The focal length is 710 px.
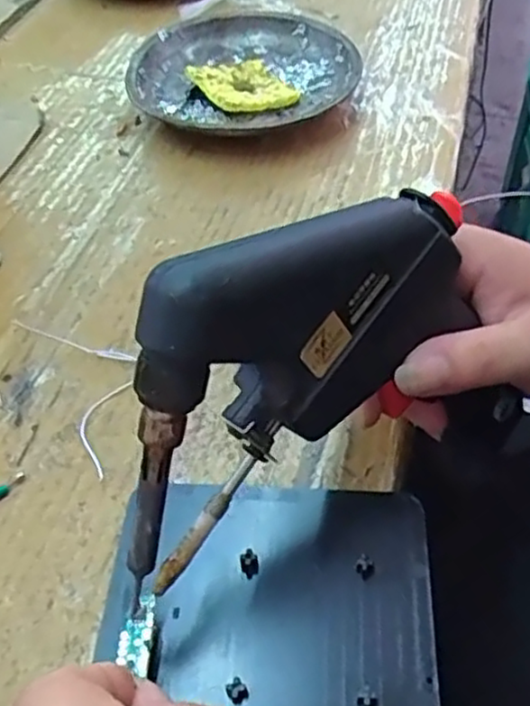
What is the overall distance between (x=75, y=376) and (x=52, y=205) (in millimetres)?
129

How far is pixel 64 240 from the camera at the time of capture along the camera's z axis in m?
0.389

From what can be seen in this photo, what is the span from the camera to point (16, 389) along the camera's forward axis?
1.053ft

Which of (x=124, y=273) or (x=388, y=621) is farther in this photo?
(x=124, y=273)

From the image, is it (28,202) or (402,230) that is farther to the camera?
(28,202)

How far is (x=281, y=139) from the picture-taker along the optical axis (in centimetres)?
43.5

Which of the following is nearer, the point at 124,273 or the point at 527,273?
the point at 527,273

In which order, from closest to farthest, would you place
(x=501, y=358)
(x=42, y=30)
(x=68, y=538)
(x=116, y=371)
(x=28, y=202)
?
(x=501, y=358) → (x=68, y=538) → (x=116, y=371) → (x=28, y=202) → (x=42, y=30)

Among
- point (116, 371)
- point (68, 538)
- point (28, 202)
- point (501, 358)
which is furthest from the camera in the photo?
point (28, 202)

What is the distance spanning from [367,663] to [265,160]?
0.292 metres

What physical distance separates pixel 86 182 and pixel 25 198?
3.6 centimetres

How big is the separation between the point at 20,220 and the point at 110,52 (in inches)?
7.24

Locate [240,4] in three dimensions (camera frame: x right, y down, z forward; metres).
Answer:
(-0.019, -0.274, 0.558)

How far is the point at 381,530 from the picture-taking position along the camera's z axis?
0.267 m

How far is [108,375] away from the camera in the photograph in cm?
32.8

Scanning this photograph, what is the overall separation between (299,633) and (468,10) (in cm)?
48.3

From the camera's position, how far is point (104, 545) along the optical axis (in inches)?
10.64

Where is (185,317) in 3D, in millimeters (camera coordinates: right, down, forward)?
(-20, -9, 180)

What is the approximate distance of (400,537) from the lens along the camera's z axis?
26.3 cm

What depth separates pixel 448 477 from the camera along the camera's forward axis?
1.144ft

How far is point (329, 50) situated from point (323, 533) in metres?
0.348

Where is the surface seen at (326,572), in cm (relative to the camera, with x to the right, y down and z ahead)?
(2.3, 8.0, 26.1)

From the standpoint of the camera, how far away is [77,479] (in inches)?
11.46
